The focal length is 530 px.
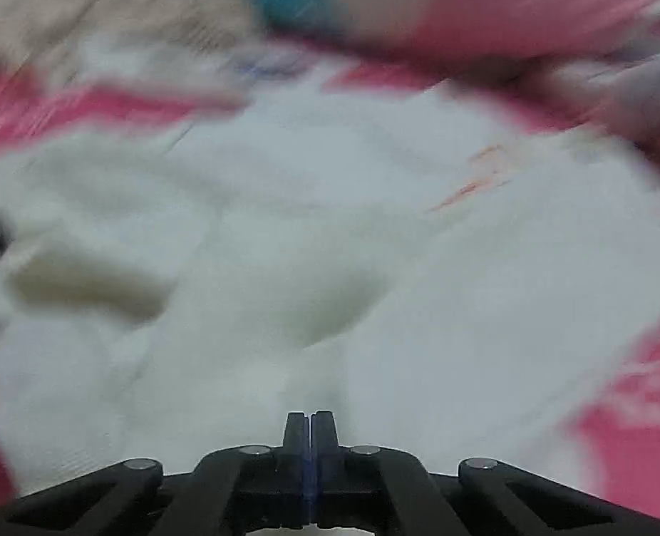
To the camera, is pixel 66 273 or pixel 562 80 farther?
pixel 562 80

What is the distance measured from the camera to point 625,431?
217 mm

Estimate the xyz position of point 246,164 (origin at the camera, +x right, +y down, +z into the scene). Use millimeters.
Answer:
(-58, -73, 369)

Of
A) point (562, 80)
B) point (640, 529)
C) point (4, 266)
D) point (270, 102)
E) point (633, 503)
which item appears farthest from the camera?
point (562, 80)

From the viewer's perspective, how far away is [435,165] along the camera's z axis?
16.55 inches

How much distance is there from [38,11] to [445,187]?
654 millimetres

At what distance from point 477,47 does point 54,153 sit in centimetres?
55.0

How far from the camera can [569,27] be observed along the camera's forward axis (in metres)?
0.574

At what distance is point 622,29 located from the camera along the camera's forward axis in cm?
55.7

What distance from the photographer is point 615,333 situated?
10.39 inches

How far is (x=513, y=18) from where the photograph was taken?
59.0 cm

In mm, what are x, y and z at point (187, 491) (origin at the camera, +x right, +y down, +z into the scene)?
(-23, 35, 77)

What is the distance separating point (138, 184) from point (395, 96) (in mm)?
329

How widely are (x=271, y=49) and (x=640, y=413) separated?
679mm

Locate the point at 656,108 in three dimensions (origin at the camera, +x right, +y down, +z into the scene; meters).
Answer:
(0.367, -0.184, 0.502)

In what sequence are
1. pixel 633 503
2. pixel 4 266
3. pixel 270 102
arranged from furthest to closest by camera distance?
pixel 270 102, pixel 4 266, pixel 633 503

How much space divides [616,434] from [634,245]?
16.6cm

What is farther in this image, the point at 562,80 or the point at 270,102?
the point at 562,80

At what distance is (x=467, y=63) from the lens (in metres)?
0.679

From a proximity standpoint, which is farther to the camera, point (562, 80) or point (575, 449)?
point (562, 80)

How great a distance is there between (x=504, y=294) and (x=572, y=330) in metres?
0.043

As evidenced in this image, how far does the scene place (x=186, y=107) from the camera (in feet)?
1.612

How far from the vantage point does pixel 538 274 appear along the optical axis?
27.5cm
